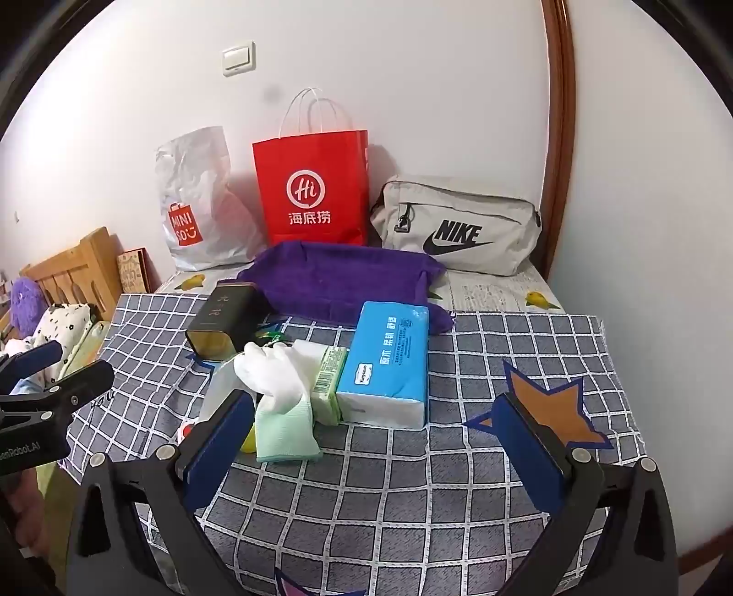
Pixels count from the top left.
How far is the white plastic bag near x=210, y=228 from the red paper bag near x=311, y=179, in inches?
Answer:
roughly 9.5 in
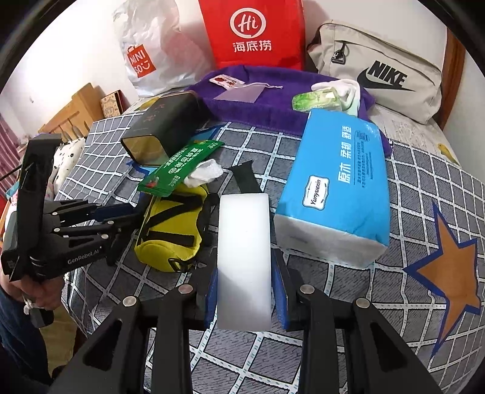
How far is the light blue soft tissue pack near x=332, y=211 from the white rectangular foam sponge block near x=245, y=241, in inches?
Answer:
roughly 2.5 in
